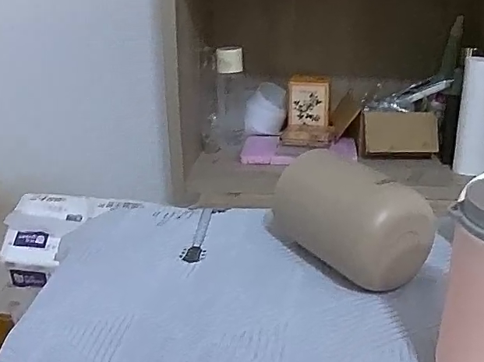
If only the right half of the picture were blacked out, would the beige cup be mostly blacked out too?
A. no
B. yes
B
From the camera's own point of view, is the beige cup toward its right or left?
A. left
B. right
B
